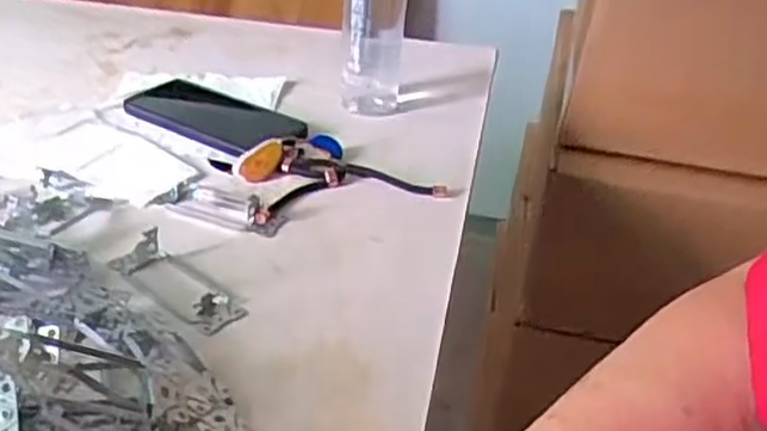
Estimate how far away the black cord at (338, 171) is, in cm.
64.8
